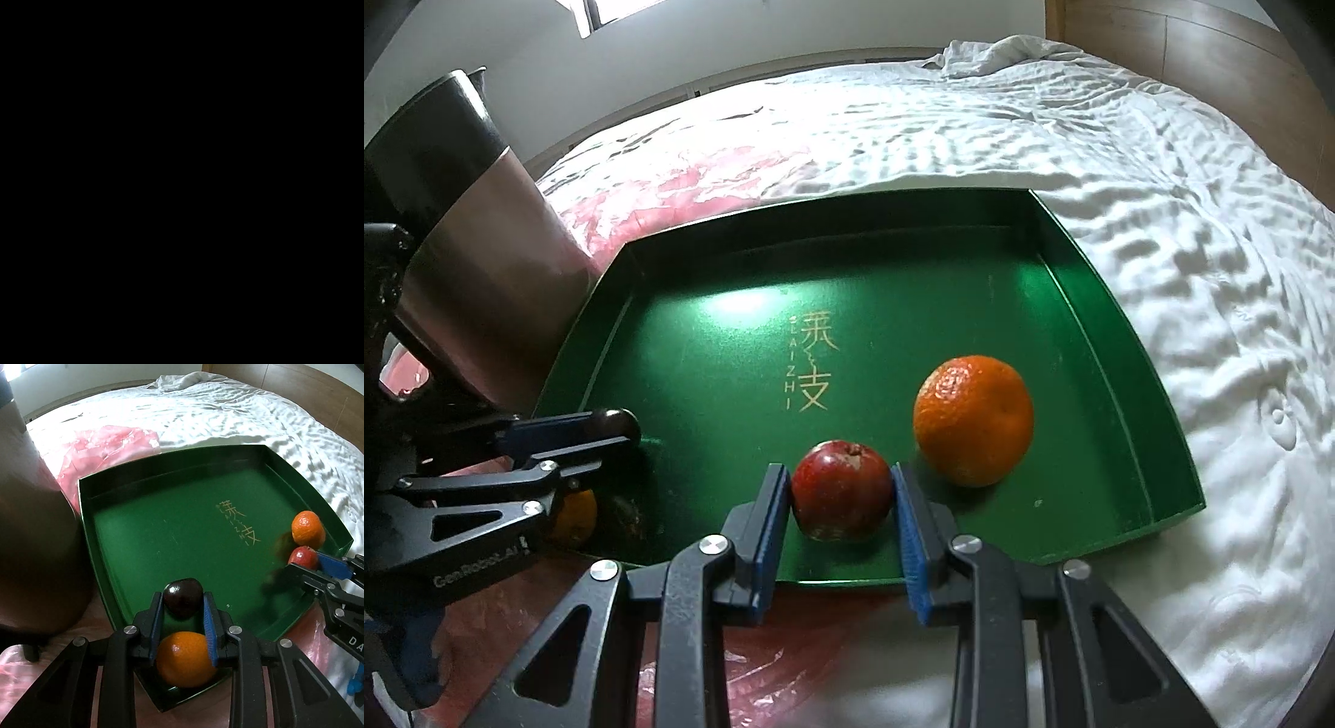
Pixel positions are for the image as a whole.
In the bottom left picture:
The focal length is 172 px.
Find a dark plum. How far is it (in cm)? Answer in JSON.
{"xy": [183, 597], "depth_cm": 11.1}
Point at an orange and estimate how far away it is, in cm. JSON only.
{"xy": [186, 657], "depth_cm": 8.3}
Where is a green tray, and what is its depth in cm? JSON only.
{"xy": [180, 481], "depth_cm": 20.1}
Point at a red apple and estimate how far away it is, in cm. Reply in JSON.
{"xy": [304, 557], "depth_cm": 12.3}
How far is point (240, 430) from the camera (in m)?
0.307
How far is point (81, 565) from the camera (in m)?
0.119
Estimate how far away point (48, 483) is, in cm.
7.9
